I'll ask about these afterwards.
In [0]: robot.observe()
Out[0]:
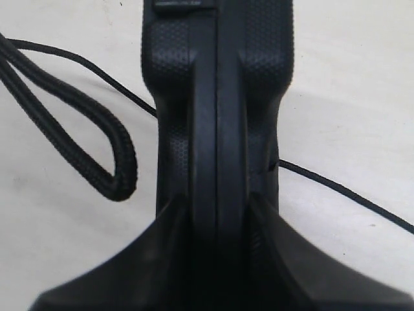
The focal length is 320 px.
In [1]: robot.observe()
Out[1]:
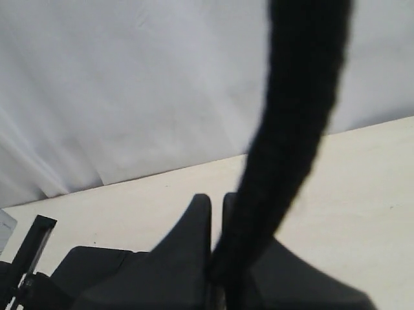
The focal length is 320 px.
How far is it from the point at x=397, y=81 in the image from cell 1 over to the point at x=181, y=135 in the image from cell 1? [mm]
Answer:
Somewhere around 333 millimeters.
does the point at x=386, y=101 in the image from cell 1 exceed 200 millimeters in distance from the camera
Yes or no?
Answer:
Yes.
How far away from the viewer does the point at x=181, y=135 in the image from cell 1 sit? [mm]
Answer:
I'd estimate 549 millimeters.
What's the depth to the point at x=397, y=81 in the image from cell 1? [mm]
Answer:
Approximately 443 millimeters.
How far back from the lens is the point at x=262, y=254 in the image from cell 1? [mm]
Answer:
76 millimeters from the camera.
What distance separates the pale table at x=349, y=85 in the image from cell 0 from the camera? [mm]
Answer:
318 millimeters, roughly.
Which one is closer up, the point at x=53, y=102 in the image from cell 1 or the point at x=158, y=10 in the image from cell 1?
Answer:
Going with the point at x=158, y=10 in the image from cell 1.
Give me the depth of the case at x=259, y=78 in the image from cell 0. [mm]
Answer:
The camera is 114 millimeters from the case at x=259, y=78 in the image from cell 0.
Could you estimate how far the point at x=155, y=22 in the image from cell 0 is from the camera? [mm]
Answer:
The camera is 117 millimeters from the point at x=155, y=22 in the image from cell 0.
